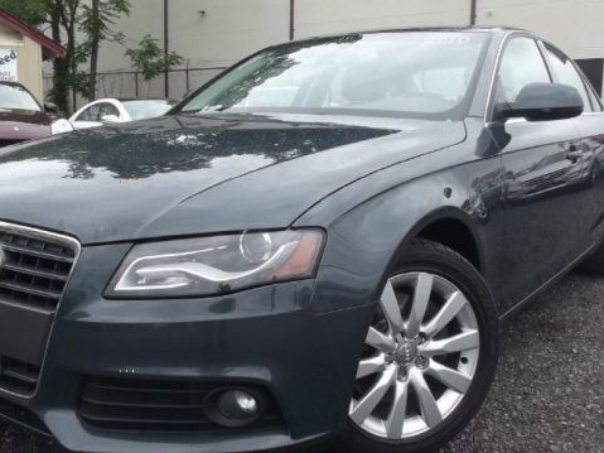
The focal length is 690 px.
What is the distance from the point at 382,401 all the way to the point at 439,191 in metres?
0.69

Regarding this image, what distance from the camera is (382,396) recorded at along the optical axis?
2.06 meters

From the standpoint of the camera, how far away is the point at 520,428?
248 centimetres

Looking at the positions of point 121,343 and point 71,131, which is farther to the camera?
point 71,131

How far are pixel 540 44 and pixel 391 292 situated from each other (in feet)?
7.61

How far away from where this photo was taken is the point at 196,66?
84.7 feet

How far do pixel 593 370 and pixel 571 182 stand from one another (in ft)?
2.89

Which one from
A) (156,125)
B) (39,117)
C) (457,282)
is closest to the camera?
(457,282)

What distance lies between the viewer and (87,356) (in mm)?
1709

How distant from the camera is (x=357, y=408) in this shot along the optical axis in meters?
2.00

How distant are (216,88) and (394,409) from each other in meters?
2.08

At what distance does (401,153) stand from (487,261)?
1.93ft

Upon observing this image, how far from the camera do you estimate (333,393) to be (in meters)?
1.84

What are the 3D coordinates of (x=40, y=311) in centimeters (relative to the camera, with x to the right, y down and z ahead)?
(-67, 22, 176)

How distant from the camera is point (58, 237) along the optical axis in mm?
1781

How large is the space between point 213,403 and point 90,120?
10.6 metres

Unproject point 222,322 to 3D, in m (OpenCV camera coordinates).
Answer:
(-0.20, 0.24, 1.70)

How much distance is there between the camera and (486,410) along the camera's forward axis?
2.60m

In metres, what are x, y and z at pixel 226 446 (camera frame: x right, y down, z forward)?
(-0.19, 0.56, 1.76)

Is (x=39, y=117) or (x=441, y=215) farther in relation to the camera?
(x=39, y=117)

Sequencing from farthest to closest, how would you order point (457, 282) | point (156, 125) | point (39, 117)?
1. point (39, 117)
2. point (156, 125)
3. point (457, 282)

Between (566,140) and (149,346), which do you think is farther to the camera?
(566,140)

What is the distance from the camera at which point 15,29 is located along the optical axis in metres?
13.1
